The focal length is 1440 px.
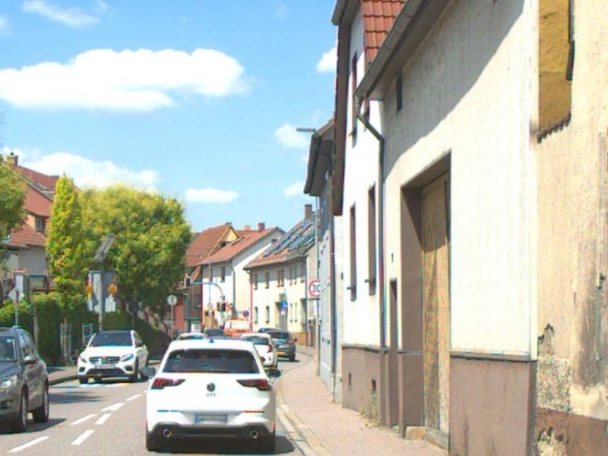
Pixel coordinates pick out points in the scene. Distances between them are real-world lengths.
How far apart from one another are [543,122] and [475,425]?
385 centimetres

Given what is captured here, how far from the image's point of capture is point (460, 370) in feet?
52.4

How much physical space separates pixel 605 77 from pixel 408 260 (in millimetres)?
10059

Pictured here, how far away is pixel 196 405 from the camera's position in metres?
18.1

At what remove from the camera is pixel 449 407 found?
1890 centimetres

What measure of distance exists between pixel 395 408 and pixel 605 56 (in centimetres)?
1190

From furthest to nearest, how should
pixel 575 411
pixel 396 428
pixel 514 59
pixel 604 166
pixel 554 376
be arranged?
pixel 396 428, pixel 514 59, pixel 554 376, pixel 575 411, pixel 604 166

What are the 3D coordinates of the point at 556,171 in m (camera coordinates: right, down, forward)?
(2.04, -0.43, 11.89)

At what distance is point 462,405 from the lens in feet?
52.3

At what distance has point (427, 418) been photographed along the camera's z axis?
66.9 feet

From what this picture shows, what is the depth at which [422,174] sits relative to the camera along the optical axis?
19.1 meters

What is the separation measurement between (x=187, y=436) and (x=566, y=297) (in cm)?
788

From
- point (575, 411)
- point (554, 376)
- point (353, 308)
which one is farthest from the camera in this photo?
point (353, 308)

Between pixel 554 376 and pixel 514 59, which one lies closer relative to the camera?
pixel 554 376

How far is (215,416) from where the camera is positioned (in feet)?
59.3

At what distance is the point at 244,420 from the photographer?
18071 millimetres

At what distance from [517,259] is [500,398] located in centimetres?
142

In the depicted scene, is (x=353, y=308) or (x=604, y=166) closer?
(x=604, y=166)

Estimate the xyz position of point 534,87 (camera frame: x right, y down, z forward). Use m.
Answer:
(1.97, -1.13, 12.57)

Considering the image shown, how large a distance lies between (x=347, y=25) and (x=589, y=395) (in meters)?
18.4

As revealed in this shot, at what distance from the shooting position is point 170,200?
7735 centimetres

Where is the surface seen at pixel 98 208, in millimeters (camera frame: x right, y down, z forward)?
(-10784, -988, 75032)
